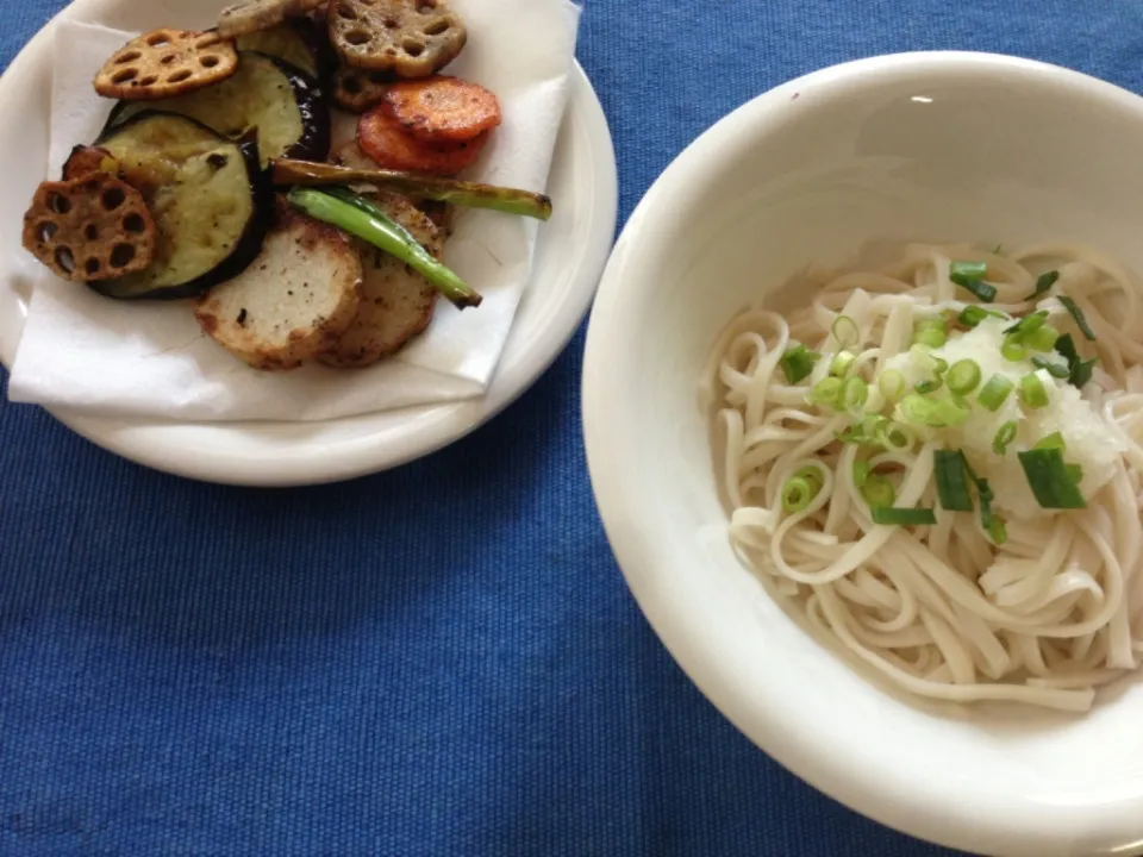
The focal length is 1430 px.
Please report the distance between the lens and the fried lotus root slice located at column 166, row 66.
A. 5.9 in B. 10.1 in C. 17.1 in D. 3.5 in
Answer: C
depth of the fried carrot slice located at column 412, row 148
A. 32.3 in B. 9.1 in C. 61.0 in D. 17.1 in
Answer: D
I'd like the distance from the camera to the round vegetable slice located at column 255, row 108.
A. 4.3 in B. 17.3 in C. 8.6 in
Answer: B
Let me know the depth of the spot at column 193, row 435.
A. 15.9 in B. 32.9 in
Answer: A
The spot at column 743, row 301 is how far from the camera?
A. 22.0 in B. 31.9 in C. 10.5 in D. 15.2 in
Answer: D
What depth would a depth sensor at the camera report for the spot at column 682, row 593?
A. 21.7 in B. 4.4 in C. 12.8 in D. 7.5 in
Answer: C
